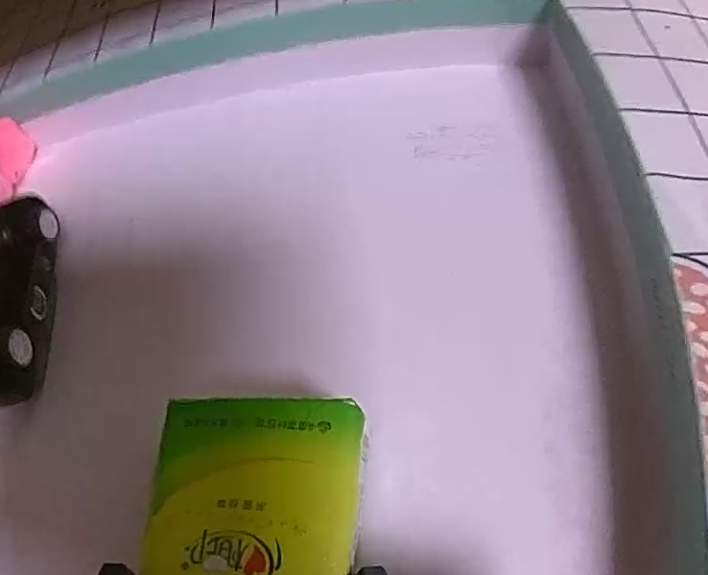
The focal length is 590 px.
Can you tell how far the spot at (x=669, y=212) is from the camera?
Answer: ~0.161 m
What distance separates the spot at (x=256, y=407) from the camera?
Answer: ~0.122 m
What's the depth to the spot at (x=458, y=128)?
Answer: ~0.183 m
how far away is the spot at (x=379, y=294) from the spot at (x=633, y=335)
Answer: ~0.069 m
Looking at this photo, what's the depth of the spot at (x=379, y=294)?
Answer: ~0.160 m
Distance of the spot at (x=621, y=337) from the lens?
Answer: ~0.143 m
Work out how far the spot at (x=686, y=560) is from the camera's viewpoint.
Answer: ~0.100 m
